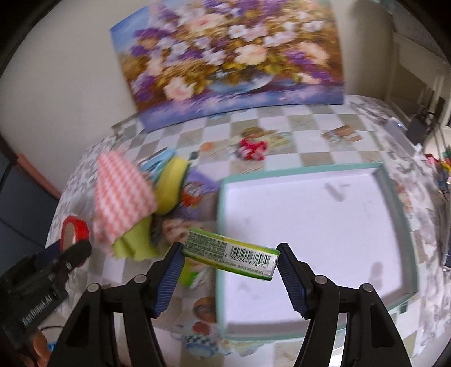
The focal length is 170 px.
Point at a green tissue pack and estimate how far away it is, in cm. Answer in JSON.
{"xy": [230, 255], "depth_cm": 10.4}
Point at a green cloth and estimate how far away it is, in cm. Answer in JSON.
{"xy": [135, 244], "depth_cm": 22.1}
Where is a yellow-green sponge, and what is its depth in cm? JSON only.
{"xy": [170, 188], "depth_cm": 26.2}
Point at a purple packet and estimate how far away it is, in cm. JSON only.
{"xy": [197, 186], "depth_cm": 26.6}
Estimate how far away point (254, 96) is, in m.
0.378
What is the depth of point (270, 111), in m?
0.380
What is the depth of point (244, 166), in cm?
31.1
